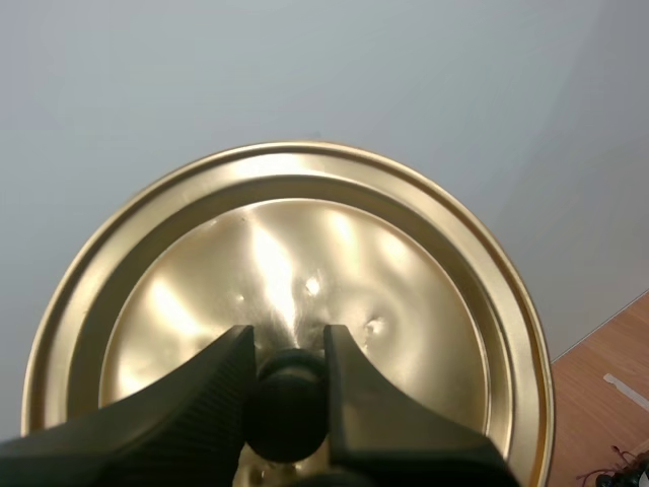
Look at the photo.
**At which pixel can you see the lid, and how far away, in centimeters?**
x=304, y=255, 13.9 centimetres

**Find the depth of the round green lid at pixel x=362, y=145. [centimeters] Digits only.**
No round green lid in view

